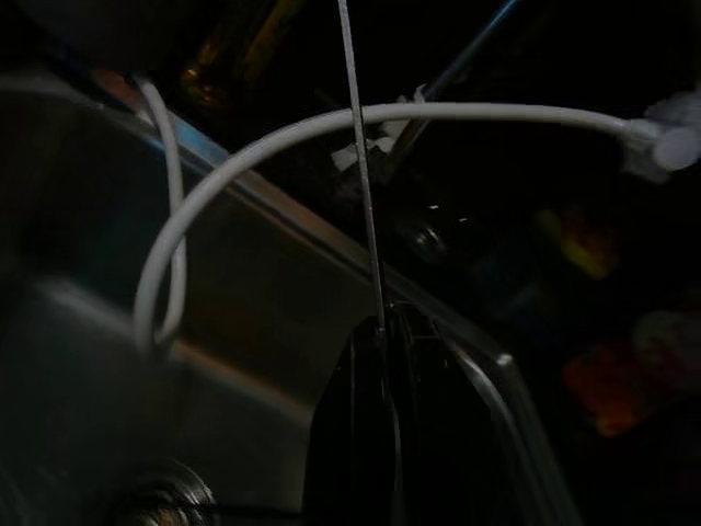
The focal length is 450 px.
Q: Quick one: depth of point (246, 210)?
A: Approx. 15.3 inches.
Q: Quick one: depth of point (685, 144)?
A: Approx. 11.9 inches.
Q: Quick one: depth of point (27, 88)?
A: Approx. 11.5 inches.
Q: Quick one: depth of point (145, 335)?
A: Approx. 9.1 inches.
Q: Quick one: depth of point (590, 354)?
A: Approx. 19.4 inches.
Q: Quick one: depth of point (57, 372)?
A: Approx. 14.3 inches.
